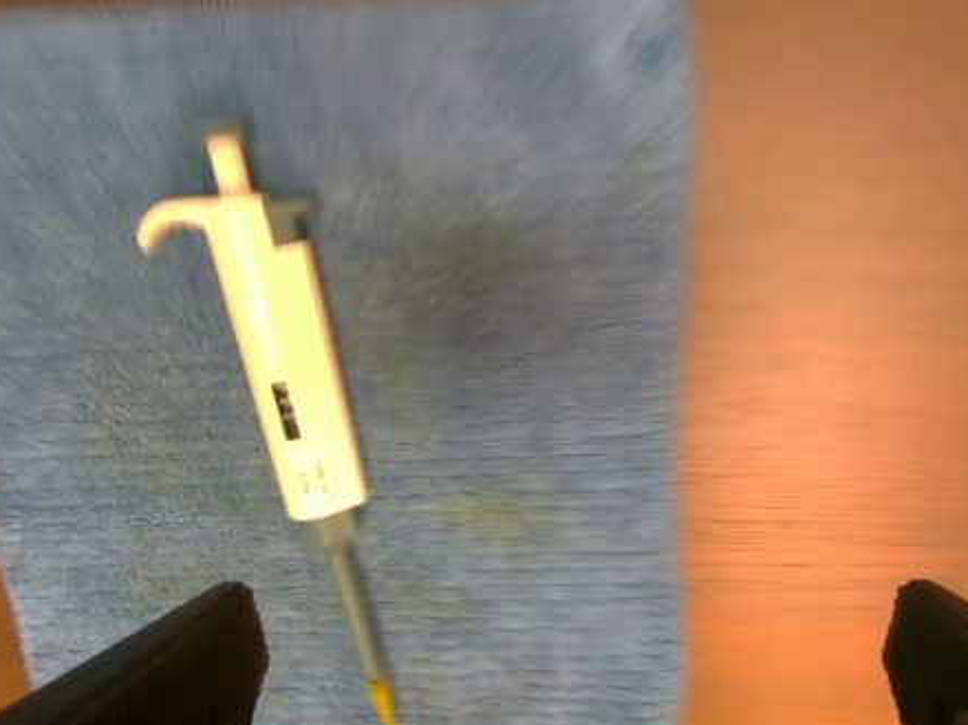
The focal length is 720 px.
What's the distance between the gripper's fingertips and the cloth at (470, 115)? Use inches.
8.2 inches

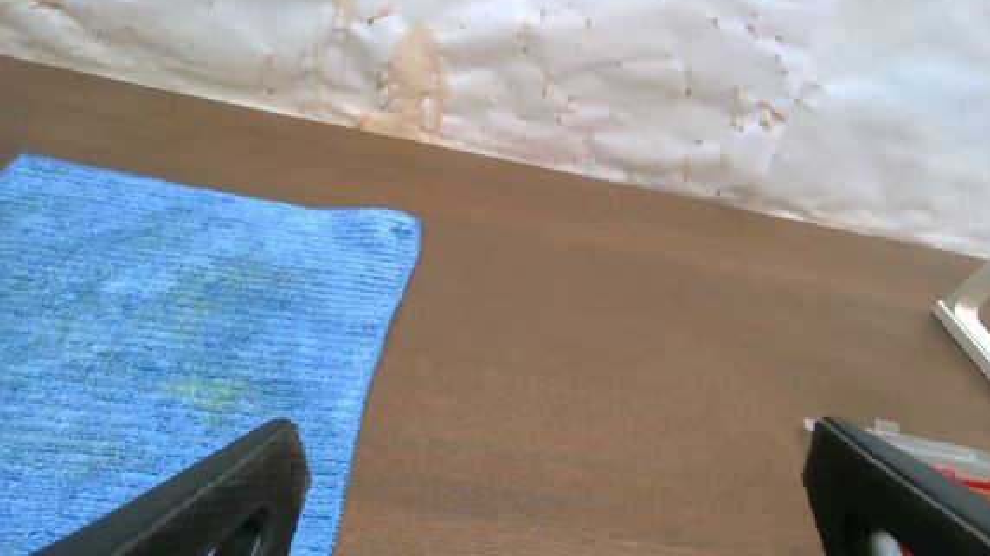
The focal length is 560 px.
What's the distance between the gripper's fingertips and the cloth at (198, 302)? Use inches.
12.4 inches

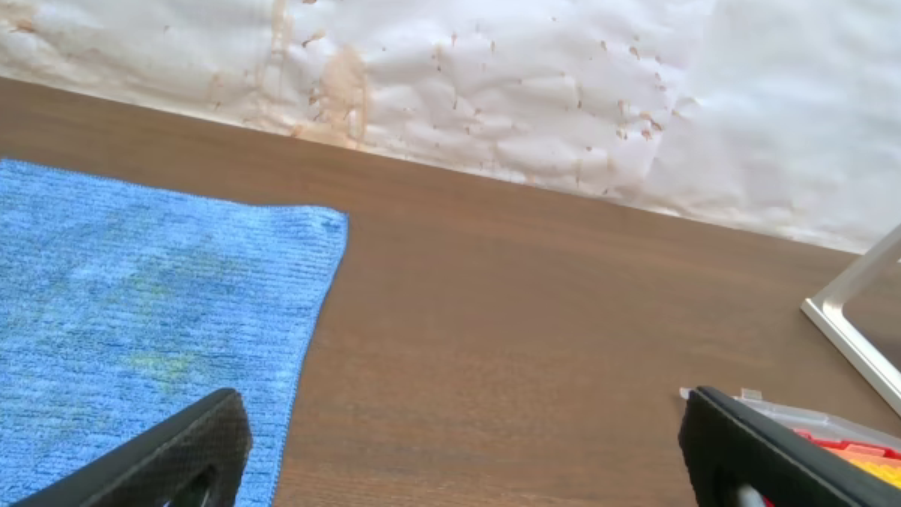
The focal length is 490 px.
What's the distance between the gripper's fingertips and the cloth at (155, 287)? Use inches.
12.4 inches

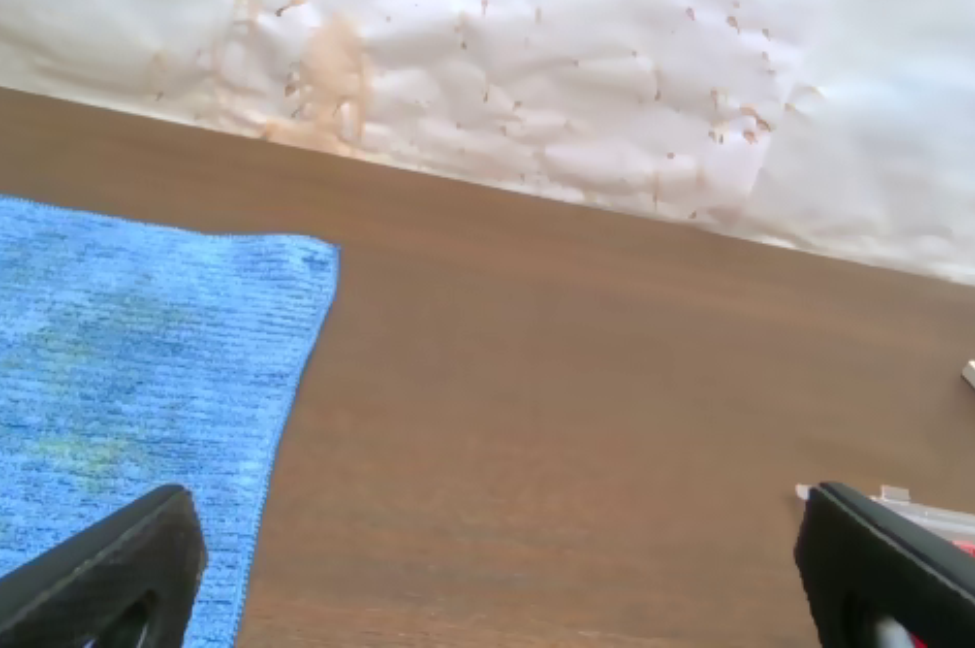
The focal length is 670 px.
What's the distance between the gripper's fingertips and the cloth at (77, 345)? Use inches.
12.4 inches

